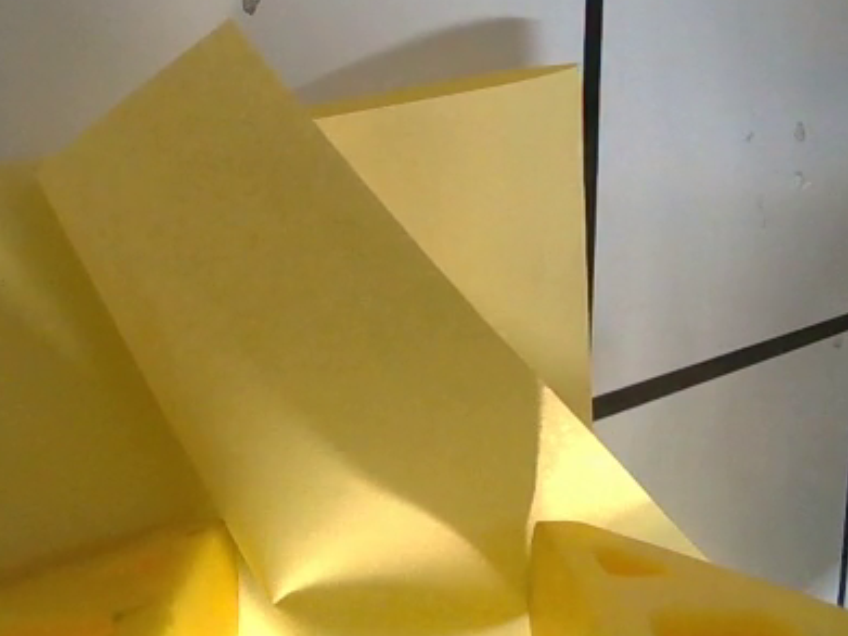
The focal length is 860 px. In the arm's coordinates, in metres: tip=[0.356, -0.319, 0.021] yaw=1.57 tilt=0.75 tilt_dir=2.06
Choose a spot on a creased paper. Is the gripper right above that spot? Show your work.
Creased paper: pixel (326, 333)
Going straight down, the gripper lands at: (377, 560)
Offset right in the picture: about -0.009 m
Offset up in the picture: about 0.027 m
Picture right, in the arm's axes = (cos(yaw), sin(yaw)) = (cos(1.57), sin(1.57)) = (0.001, 1.000)
Picture up, in the arm's axes = (-sin(yaw), cos(yaw)) = (-1.000, 0.001)
Move = offset right * picture right + offset up * picture up = -0.009 * (0.001, 1.000) + 0.027 * (-1.000, 0.001) = (-0.027, -0.009) m
Goal = tip + move = (0.356, -0.319) + (-0.027, -0.009) = (0.329, -0.328) m
Distance to move = sqrt((-0.027)^2 + (-0.009)^2) = 0.028 m
Lined up (within 0.02 m)? 0.028 >= 0.02, so no
